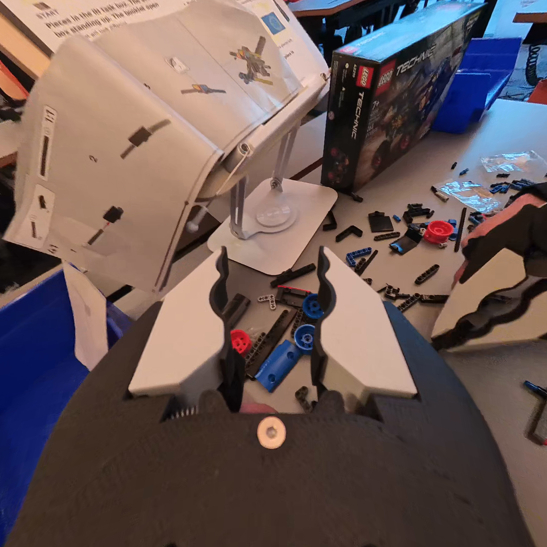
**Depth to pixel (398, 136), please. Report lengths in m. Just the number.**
0.404

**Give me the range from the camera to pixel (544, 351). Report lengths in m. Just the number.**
0.236

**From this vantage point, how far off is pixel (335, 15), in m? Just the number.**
1.777

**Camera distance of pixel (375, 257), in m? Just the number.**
0.338

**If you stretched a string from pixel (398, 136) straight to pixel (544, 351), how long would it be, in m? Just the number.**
0.367

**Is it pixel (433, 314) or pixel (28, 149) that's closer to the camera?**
pixel (28, 149)

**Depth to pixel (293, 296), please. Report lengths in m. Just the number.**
0.317

